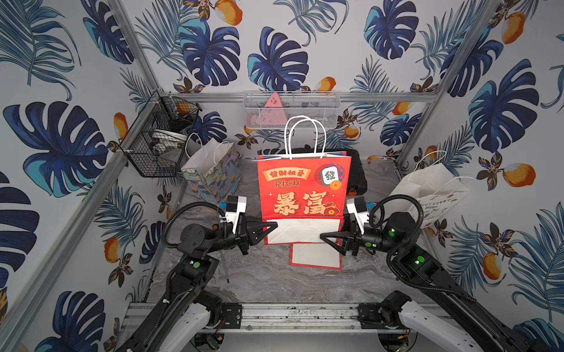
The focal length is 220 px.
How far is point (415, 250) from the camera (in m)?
0.547
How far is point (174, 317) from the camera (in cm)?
47.4
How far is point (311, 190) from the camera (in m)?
0.533
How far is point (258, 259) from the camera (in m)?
0.895
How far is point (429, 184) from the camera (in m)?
0.955
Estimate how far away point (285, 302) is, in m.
0.797
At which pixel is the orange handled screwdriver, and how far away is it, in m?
(222, 255), 0.906 m
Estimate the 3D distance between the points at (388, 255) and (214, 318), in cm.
54.0
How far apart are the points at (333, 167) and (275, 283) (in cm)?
55.6
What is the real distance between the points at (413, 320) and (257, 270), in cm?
53.1
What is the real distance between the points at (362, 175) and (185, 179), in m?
0.819
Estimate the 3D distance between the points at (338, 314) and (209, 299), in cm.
44.6
